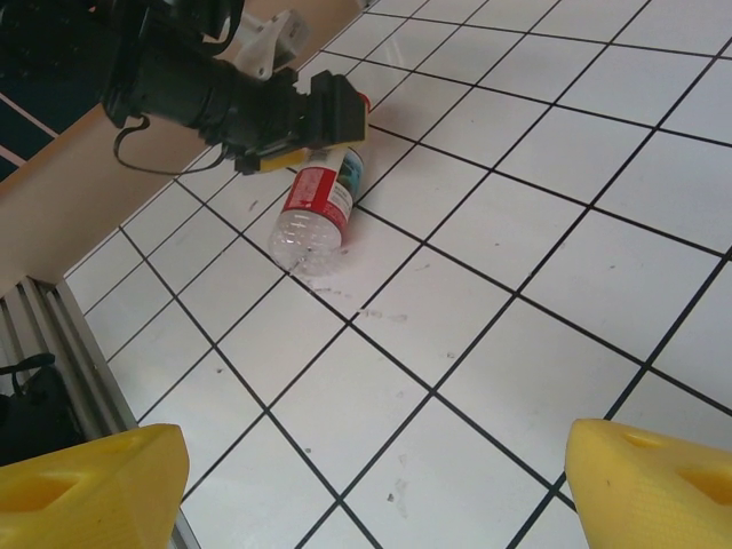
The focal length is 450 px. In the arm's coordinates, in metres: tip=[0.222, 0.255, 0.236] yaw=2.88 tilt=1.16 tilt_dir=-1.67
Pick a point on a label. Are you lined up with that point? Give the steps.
Label: at (326, 183)
Going straight down, the gripper lands: below the picture
Error right in the picture ≈ -0.099 m
Error up in the picture ≈ 0.299 m
Picture right, in the arm's axes = (cos(yaw), sin(yaw)) = (cos(2.88), sin(2.88)) = (-0.966, 0.259)
Picture up, in the arm's axes = (-sin(yaw), cos(yaw)) = (-0.259, -0.966)
Move = error right × picture right + error up × picture up = -0.099 × (-0.966, 0.259) + 0.299 × (-0.259, -0.966) = (0.018, -0.314) m
Goal = tip + move = (0.222, 0.255) + (0.018, -0.314) = (0.240, -0.059) m
Length of the move = √(0.018² + (-0.314)²) = 0.315 m
Lined up (within 0.02 m)? 0.315 ≥ 0.02, so no
